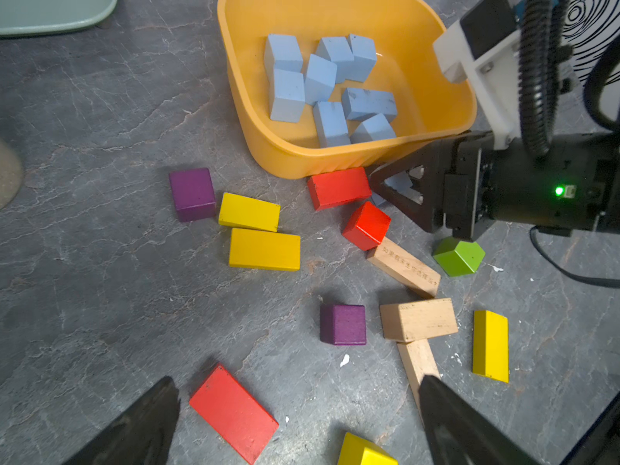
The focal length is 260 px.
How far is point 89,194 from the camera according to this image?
0.194 meters

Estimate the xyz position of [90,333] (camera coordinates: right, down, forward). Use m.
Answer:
(-0.154, 0.066, 0.173)

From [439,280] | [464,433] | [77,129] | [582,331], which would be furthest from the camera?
[582,331]

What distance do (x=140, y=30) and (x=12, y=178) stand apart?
16.8 cm

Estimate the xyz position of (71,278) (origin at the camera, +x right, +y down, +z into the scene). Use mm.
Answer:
(-171, 31, 177)

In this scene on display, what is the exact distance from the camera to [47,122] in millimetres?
196

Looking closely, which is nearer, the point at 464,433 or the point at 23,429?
the point at 464,433

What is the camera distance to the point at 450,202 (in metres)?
0.190

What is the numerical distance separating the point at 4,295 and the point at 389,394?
300 millimetres

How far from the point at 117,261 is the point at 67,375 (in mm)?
75

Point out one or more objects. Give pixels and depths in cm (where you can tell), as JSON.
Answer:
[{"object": "yellow bin", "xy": [429, 55]}, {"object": "red brick", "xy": [235, 410], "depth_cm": 17.9}]

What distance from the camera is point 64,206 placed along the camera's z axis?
7.33 inches

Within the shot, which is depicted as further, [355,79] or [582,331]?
[582,331]

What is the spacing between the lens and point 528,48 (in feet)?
0.421

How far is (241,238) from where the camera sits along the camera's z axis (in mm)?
212

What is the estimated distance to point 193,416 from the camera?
18.2 cm

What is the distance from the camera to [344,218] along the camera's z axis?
0.872ft

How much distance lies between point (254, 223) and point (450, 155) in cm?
15.5
